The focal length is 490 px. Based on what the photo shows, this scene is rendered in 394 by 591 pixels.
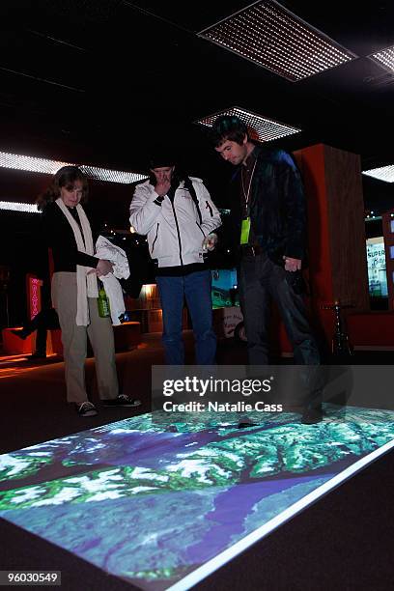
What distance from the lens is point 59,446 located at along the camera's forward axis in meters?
2.16

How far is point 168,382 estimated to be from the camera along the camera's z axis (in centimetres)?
276

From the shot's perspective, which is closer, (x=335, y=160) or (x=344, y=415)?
(x=344, y=415)

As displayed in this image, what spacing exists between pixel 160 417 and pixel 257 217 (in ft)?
3.74

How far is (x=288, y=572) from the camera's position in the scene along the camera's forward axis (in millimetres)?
1064

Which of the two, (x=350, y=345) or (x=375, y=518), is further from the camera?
(x=350, y=345)

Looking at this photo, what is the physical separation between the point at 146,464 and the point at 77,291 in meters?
1.30

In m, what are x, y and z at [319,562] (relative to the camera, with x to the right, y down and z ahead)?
(0.27, 0.59, 1.09)

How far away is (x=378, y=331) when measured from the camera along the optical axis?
5.14 metres

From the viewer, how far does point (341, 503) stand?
1384 mm

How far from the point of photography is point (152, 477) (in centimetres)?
168

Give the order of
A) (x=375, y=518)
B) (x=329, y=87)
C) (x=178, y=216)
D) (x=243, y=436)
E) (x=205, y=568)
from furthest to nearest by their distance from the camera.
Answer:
1. (x=329, y=87)
2. (x=178, y=216)
3. (x=243, y=436)
4. (x=375, y=518)
5. (x=205, y=568)

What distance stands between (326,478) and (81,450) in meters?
1.03

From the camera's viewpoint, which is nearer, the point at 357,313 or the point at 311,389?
the point at 311,389

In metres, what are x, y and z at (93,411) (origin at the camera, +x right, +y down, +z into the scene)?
(-0.59, 0.66, 2.77)

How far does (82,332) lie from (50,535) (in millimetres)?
1636

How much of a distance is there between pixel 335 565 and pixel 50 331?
7.32m

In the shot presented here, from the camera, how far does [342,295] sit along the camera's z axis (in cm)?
526

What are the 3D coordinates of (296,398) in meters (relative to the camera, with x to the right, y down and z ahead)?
(0.53, 0.54, 2.60)

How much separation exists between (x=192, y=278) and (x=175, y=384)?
1.96ft

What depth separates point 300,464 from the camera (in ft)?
5.59

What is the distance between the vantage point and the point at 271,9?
10.9 feet

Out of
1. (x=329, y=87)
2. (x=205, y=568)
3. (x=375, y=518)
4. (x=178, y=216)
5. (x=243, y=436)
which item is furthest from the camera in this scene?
(x=329, y=87)
